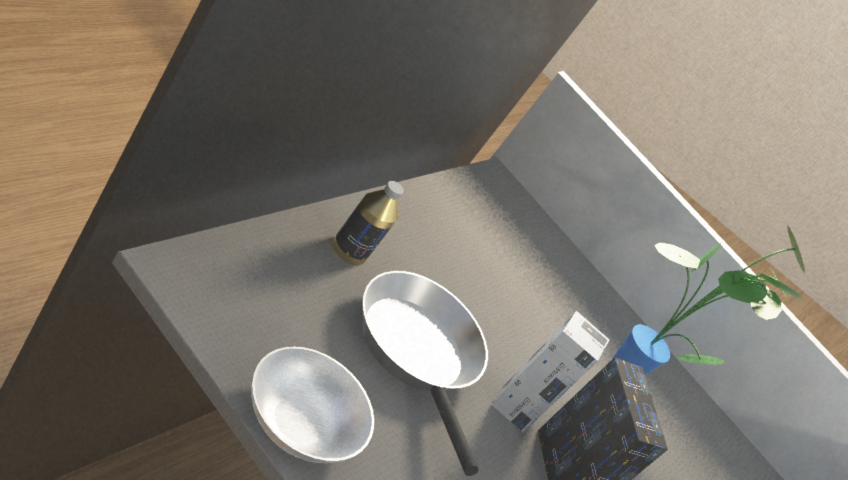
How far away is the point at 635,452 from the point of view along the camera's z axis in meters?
1.59

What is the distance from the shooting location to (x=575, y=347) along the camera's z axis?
5.468 feet

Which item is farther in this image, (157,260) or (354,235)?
(354,235)

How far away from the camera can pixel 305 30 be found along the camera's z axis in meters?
1.52

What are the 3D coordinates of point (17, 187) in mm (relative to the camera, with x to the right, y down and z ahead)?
(-1062, -137, 2776)

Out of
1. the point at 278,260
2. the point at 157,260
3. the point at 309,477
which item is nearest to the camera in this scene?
the point at 309,477

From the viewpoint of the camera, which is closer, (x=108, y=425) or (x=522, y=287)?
(x=522, y=287)

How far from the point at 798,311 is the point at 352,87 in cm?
357.6

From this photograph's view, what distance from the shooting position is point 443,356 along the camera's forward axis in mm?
1791

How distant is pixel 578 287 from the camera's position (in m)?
2.18

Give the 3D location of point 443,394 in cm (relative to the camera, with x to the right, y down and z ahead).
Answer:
(3.0, 24.1, 165.8)

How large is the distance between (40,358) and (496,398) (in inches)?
30.22

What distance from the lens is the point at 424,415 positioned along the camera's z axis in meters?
1.68

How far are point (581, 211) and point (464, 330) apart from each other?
21.46 inches

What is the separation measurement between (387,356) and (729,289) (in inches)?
25.14

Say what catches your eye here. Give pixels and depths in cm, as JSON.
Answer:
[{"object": "bottle", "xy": [368, 224], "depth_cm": 177.5}, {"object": "pan", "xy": [425, 343], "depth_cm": 178.9}]

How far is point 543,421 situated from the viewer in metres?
1.82

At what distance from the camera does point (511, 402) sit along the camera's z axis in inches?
69.26
